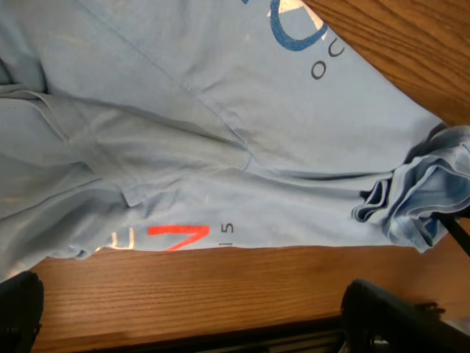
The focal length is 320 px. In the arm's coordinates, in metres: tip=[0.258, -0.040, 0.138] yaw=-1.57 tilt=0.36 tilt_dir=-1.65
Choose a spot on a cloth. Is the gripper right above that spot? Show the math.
Cloth: at (147, 124)
Where the gripper would land: (122, 139)
Error right in the picture ≈ 0.018 m
Error up in the picture ≈ 0.008 m
Picture right, in the arm's axes = (cos(yaw), sin(yaw)) = (cos(-1.57), sin(-1.57)) = (0.001, -1.000)
Picture up, in the arm's axes = (-sin(yaw), cos(yaw)) = (1.000, 0.001)
Move = error right × picture right + error up × picture up = 0.018 × (0.001, -1.000) + 0.008 × (1.000, 0.001) = (0.008, -0.018) m
New position = tip + move = (0.258, -0.040) + (0.008, -0.018) = (0.266, -0.058) m
Length of the move = √(0.008² + (-0.018)²) = 0.01970 m
Lined up (within 0.02 m)? 0.01970 < 0.02, so yes
